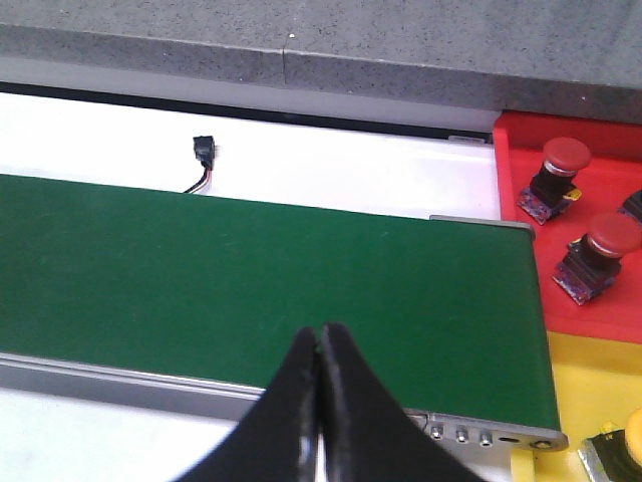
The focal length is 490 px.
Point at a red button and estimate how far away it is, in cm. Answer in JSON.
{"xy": [565, 153], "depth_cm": 41.2}
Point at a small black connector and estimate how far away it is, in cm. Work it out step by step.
Location: (204, 145)
Edges: (204, 137), (204, 168)
Size in the image = 168 − 137 = 31 px
Actual size ≈ 3.4 cm
Depth = focal length × actual size ÷ size in the image = 490 × 3.4 ÷ 31 = 53.7 cm
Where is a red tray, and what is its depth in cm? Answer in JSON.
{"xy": [612, 316], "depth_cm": 40.1}
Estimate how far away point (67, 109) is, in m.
0.574
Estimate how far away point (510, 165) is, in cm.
46.8
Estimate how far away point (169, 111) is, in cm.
57.1
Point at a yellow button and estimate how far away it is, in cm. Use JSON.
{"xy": [634, 426], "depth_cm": 27.8}
